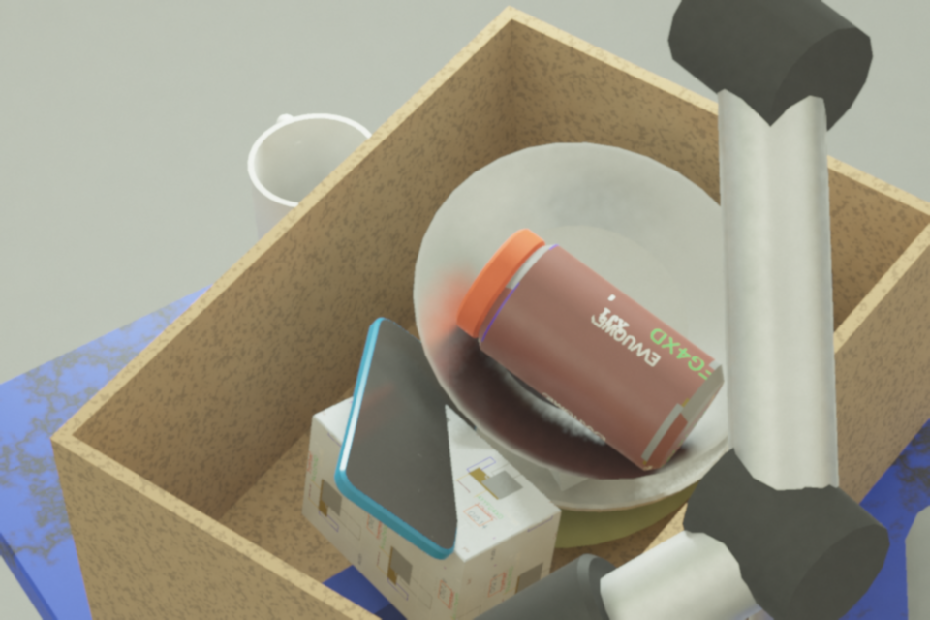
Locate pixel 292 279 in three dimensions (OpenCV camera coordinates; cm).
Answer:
(-9.6, -1.7, 161.9)

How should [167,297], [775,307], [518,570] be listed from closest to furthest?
[775,307], [518,570], [167,297]

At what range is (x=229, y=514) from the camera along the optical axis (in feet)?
5.49

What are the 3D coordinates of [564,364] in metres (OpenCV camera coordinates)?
(0.052, 0.029, 1.518)

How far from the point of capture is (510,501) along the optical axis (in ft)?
4.97

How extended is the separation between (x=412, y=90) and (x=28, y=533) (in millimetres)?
1358

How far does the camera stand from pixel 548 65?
1.71 meters

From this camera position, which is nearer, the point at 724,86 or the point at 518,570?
the point at 724,86

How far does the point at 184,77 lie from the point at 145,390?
1.49m

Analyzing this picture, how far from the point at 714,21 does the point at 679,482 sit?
59.0 cm

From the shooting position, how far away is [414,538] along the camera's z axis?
1471mm

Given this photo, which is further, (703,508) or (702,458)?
(702,458)

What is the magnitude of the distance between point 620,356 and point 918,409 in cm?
24.8

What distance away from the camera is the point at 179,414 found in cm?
158.1

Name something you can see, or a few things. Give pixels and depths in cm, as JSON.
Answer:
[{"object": "phone", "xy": [401, 443], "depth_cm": 151.3}]

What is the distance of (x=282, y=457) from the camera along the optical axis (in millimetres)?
1699

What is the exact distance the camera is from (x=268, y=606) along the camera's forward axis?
1464mm

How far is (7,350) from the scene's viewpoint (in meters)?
2.75
